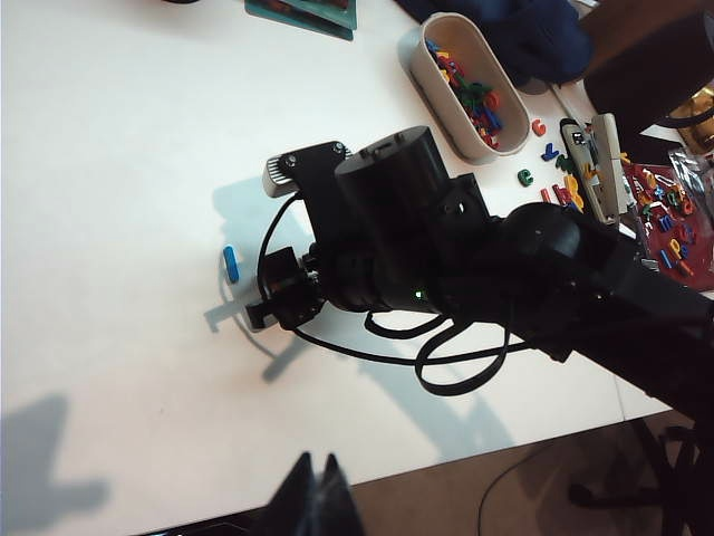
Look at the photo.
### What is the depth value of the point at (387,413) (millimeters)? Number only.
488

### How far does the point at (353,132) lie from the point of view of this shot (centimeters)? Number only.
56.2

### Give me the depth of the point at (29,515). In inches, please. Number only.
13.1

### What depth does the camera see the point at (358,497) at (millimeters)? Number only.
1180

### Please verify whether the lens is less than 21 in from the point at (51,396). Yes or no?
yes

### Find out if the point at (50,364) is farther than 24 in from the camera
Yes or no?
no

